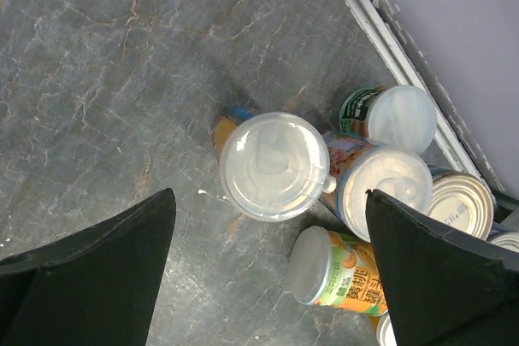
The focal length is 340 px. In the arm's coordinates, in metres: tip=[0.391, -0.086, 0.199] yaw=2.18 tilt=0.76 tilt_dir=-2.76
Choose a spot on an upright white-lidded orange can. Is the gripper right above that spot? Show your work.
Upright white-lidded orange can: pixel (274, 165)
Where the gripper would land: (252, 179)
Gap right in the picture ≈ 0.013 m
Gap up in the picture ≈ 0.008 m
Picture right, in the arm's axes = (cos(yaw), sin(yaw)) = (cos(2.18), sin(2.18)) = (-0.572, 0.820)
Picture up, in the arm's axes = (-sin(yaw), cos(yaw)) = (-0.820, -0.572)
Move = gap right × picture right + gap up × picture up = 0.013 × (-0.572, 0.820) + 0.008 × (-0.820, -0.572) = (-0.014, 0.006) m
Target = tip + move = (0.391, -0.086) + (-0.014, 0.006) = (0.377, -0.080) m
Distance to move = √((-0.014)² + 0.006²) = 0.015 m
Lined up (within 0.02 m)? 0.015 < 0.02, so yes
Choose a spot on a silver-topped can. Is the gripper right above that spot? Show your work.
Silver-topped can: pixel (461, 205)
Where the gripper would land: (252, 179)
Gap right in the picture ≈ 0.178 m
Gap up in the picture ≈ -0.037 m
Picture right, in the arm's axes = (cos(yaw), sin(yaw)) = (cos(2.18), sin(2.18)) = (-0.572, 0.820)
Picture up, in the arm's axes = (-sin(yaw), cos(yaw)) = (-0.820, -0.572)
Move = gap right × picture right + gap up × picture up = 0.178 × (-0.572, 0.820) + (-0.037) × (-0.820, -0.572) = (-0.071, 0.167) m
Target = tip + move = (0.391, -0.086) + (-0.071, 0.167) = (0.320, 0.081) m
Distance to move = √((-0.071)² + 0.167²) = 0.181 m
Lined up (within 0.02 m)? 0.181 ≥ 0.02, so no
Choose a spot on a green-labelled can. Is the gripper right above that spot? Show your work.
Green-labelled can: pixel (392, 116)
Where the gripper would land: (252, 179)
Gap right in the picture ≈ 0.134 m
Gap up in the picture ≈ 0.035 m
Picture right, in the arm's axes = (cos(yaw), sin(yaw)) = (cos(2.18), sin(2.18)) = (-0.572, 0.820)
Picture up, in the arm's axes = (-sin(yaw), cos(yaw)) = (-0.820, -0.572)
Move = gap right × picture right + gap up × picture up = 0.134 × (-0.572, 0.820) + 0.035 × (-0.820, -0.572) = (-0.105, 0.090) m
Target = tip + move = (0.391, -0.086) + (-0.105, 0.090) = (0.286, 0.004) m
Distance to move = √((-0.105)² + 0.090²) = 0.138 m
Lined up (within 0.02 m)? 0.138 ≥ 0.02, so no
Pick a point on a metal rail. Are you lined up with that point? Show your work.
Metal rail: pixel (402, 52)
Where the gripper would land: (252, 179)
Gap right in the picture ≈ 0.216 m
Gap up in the picture ≈ 0.112 m
Picture right, in the arm's axes = (cos(yaw), sin(yaw)) = (cos(2.18), sin(2.18)) = (-0.572, 0.820)
Picture up, in the arm's axes = (-sin(yaw), cos(yaw)) = (-0.820, -0.572)
Move = gap right × picture right + gap up × picture up = 0.216 × (-0.572, 0.820) + 0.112 × (-0.820, -0.572) = (-0.215, 0.113) m
Target = tip + move = (0.391, -0.086) + (-0.215, 0.113) = (0.176, 0.027) m
Distance to move = √((-0.215)² + 0.113²) = 0.243 m
Lined up (within 0.02 m)? 0.243 ≥ 0.02, so no
